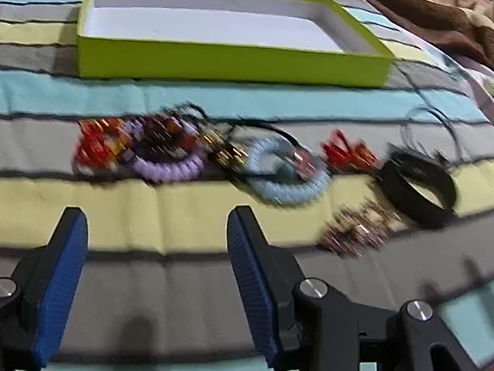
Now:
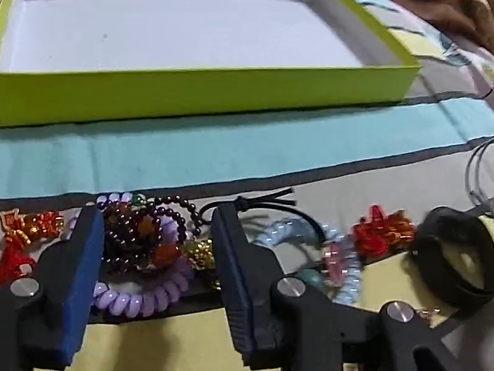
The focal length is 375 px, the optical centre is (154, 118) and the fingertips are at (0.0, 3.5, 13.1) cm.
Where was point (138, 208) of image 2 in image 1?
[168, 115]
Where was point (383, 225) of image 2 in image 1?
[348, 149]
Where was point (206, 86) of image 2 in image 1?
[225, 58]
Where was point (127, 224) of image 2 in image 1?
[161, 125]
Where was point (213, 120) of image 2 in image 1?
[233, 85]
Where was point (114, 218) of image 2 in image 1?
[153, 123]
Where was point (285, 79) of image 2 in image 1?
[281, 58]
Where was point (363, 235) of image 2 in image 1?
[332, 154]
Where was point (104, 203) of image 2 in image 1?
[149, 116]
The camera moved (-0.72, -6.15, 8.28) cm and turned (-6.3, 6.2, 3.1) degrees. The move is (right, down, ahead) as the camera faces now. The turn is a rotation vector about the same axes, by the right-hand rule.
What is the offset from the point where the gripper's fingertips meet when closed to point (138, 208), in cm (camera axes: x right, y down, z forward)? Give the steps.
Same point in image 1: (168, 115)
Lens distortion: small
With the camera's turn undone = (168, 115) rotated by (6.3, -6.2, -3.1) degrees = (126, 74)
Disparity in y = 74 - 208 = -134 px
Pixels from centre = 74 - 118 = -44 px
Depth = (focal length · move down - pixels from centre · move ahead) / disparity = (375 · (-6.15) - (-44) · 8.28) / (-134) = (-2306.25 - (-364.32)) / (-134) = -1941.93 / (-134) = 14.5 cm
Right of the camera = (x - centre x) · depth / focal length = (138 - 154) · 14.5 / 375 = -0.6 cm
Down from the camera = (y - centre y) · depth / focal length = (208 - 118) · 14.5 / 375 = 3.5 cm
Offset = (right, down, depth) - fingertips = (-0.6, 3.5, 14.5) - (0.0, 3.5, 13.1) = (-0.6, 0.0, 1.4) cm
Between the fingers? maybe
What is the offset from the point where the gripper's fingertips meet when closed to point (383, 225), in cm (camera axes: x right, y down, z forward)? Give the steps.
Same point in image 1: (348, 149)
Lens distortion: too large to triangulate
Estimated depth ≈ 14.5 cm
Right of the camera ≈ 10.6 cm
Down from the camera ≈ 4.9 cm
Offset = (right, down, depth) - fingertips = (10.6, 4.9, 14.5) - (0.0, 3.5, 13.1) = (10.6, 1.4, 1.4) cm
Between the fingers? no
